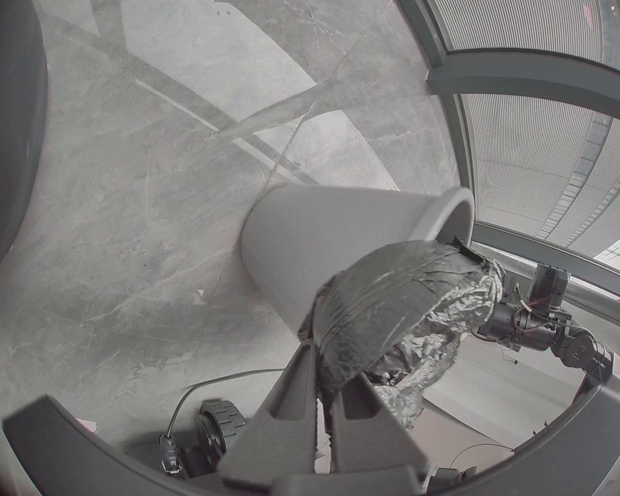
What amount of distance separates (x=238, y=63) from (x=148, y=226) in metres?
0.227

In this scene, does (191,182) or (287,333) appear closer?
(191,182)

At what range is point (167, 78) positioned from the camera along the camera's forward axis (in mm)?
147

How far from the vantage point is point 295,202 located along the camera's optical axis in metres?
0.209

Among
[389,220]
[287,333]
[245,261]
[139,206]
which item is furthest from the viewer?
[287,333]

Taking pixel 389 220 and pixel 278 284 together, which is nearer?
pixel 389 220

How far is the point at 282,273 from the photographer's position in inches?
7.16

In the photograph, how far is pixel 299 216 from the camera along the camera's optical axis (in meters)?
0.191

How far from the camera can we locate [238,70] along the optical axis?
0.187m

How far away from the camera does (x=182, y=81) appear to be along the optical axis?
15.9 cm

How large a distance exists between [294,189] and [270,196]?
3.6 cm

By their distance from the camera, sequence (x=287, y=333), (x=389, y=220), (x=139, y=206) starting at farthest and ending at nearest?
(x=287, y=333) > (x=139, y=206) > (x=389, y=220)

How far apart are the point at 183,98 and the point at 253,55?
0.351ft

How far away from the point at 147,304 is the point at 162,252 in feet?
0.263

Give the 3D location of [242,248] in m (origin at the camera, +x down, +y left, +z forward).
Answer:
(0.001, 0.094, 0.272)

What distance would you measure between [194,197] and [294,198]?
12.6 cm

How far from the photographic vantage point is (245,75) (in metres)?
0.196

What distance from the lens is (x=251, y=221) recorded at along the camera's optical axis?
10.13 inches

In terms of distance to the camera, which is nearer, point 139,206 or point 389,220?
point 389,220

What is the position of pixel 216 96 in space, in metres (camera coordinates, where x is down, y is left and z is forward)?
(-0.178, 0.114, 0.189)

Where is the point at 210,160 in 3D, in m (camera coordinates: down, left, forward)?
(-0.105, 0.123, 0.219)

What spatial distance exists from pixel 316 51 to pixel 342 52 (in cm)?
6.1

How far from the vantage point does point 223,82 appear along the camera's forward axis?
0.608 ft
